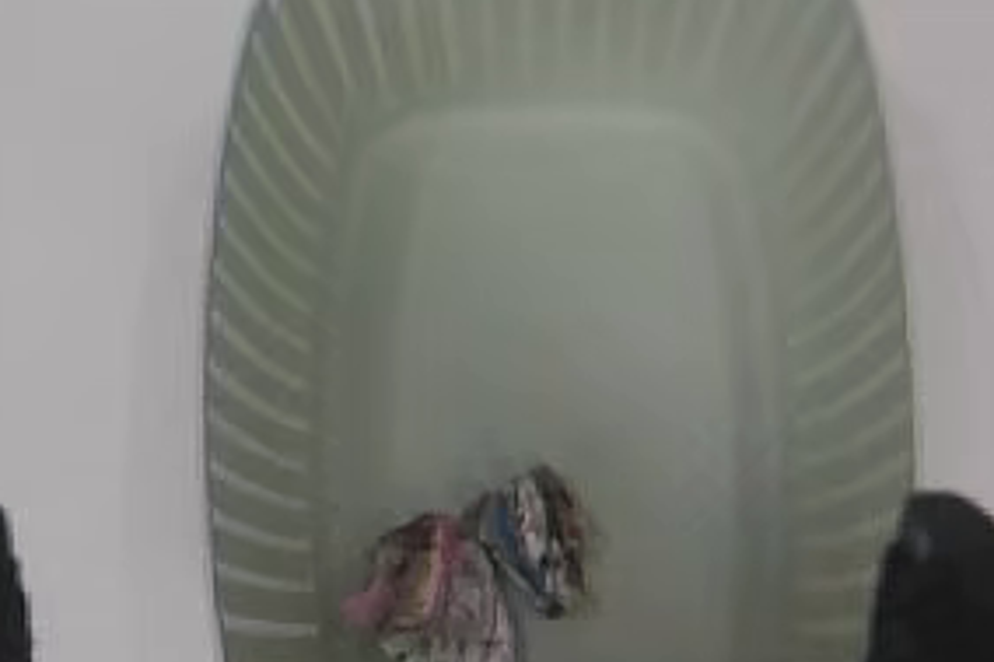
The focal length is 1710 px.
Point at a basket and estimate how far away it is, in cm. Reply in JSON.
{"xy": [295, 292], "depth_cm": 46.0}
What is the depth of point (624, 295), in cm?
49.7
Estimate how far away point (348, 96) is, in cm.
47.5
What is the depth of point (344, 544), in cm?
47.5
